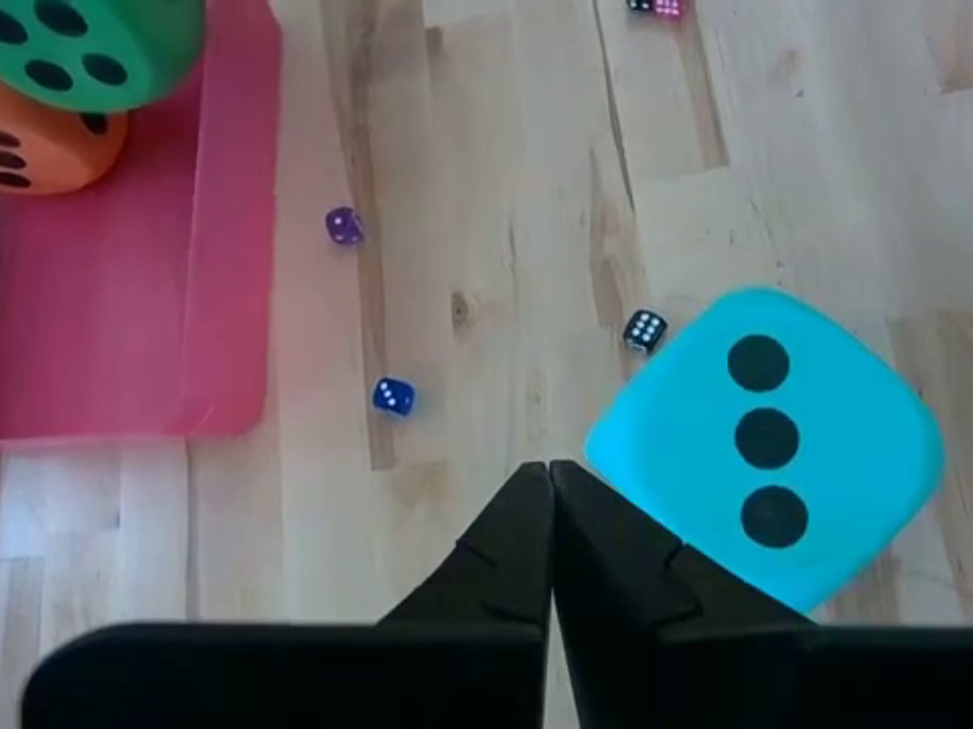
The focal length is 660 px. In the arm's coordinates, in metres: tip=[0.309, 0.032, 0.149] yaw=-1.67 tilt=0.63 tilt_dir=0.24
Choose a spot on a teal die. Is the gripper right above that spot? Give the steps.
Teal die: at (765, 436)
Where the gripper would land: (614, 511)
Offset right in the picture ≈ 0.046 m
Offset up in the picture ≈ 0.018 m
Picture right, in the arm's axes = (cos(yaw), sin(yaw)) = (cos(-1.67), sin(-1.67)) = (-0.099, -0.995)
Picture up, in the arm's axes = (-sin(yaw), cos(yaw)) = (0.995, -0.099)
Move = offset right · picture right + offset up · picture up = 0.046 · (-0.099, -0.995) + 0.018 · (0.995, -0.099) = (0.013, -0.048) m
Target = tip + move = (0.309, 0.032) + (0.013, -0.048) = (0.322, -0.016) m
Distance to move = √(0.013² + (-0.048)²) = 0.050 m
Lined up (within 0.02 m)? 0.050 ≥ 0.02, so no
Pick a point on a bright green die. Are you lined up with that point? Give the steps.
Bright green die: at (90, 53)
Where the gripper would land: (614, 511)
Offset right in the picture ≈ -0.206 m
Offset up in the picture ≈ 0.192 m
Picture right, in the arm's axes = (cos(yaw), sin(yaw)) = (cos(-1.67), sin(-1.67)) = (-0.099, -0.995)
Picture up, in the arm's axes = (-sin(yaw), cos(yaw)) = (0.995, -0.099)
Move = offset right · picture right + offset up · picture up = -0.206 · (-0.099, -0.995) + 0.192 · (0.995, -0.099) = (0.211, 0.186) m
Target = tip + move = (0.309, 0.032) + (0.211, 0.186) = (0.520, 0.218) m
Distance to move = √(0.211² + 0.186²) = 0.281 m
Lined up (within 0.02 m)? 0.281 ≥ 0.02, so no
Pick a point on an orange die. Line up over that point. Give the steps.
Orange die: at (27, 148)
Where the gripper would land: (614, 511)
Offset right in the picture ≈ -0.272 m
Offset up in the picture ≈ 0.175 m
Picture right, in the arm's axes = (cos(yaw), sin(yaw)) = (cos(-1.67), sin(-1.67)) = (-0.099, -0.995)
Picture up, in the arm's axes = (-sin(yaw), cos(yaw)) = (0.995, -0.099)
Move = offset right · picture right + offset up · picture up = -0.272 · (-0.099, -0.995) + 0.175 · (0.995, -0.099) = (0.201, 0.253) m
Target = tip + move = (0.309, 0.032) + (0.201, 0.253) = (0.510, 0.285) m
Distance to move = √(0.201² + 0.253²) = 0.323 m
Lined up before the move (within 0.02 m)? 0.323 ≥ 0.02, so no
